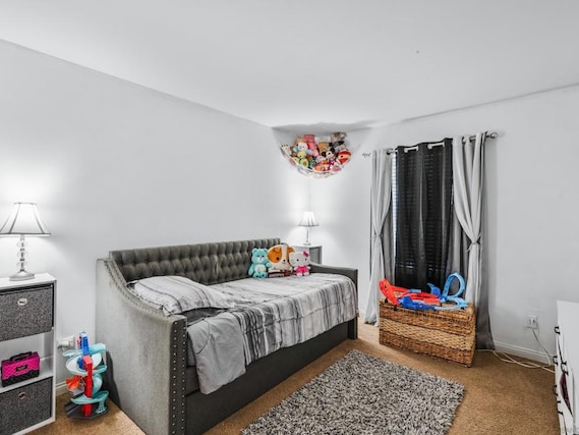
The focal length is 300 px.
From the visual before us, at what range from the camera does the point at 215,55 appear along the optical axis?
214 cm

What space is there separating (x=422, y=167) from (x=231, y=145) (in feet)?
7.14

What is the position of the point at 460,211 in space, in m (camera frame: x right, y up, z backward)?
(1.75, 0.06, -3.13)

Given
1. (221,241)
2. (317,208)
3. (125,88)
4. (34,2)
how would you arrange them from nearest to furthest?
(34,2) → (125,88) → (221,241) → (317,208)

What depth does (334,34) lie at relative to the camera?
188cm

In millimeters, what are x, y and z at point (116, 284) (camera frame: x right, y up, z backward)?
(-1224, -474, -2142)

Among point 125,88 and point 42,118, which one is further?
point 125,88

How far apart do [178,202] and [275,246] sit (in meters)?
1.25

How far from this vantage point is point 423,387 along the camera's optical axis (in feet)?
7.55

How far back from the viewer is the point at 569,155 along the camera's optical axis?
2.67 meters

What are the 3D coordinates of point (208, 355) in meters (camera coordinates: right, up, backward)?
(-0.48, -0.81, -1.80)

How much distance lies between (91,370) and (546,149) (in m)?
4.07

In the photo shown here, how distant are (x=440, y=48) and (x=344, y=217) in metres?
2.41

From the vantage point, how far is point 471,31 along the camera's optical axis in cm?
185

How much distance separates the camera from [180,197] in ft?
9.88

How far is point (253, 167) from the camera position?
149 inches

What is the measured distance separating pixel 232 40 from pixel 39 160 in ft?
5.30

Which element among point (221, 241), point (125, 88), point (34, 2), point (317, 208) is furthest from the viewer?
point (317, 208)

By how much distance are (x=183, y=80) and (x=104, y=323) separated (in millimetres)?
2034

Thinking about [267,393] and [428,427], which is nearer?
[428,427]

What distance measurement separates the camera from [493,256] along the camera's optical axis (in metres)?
3.06

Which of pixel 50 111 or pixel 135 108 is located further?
pixel 135 108

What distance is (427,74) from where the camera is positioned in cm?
244
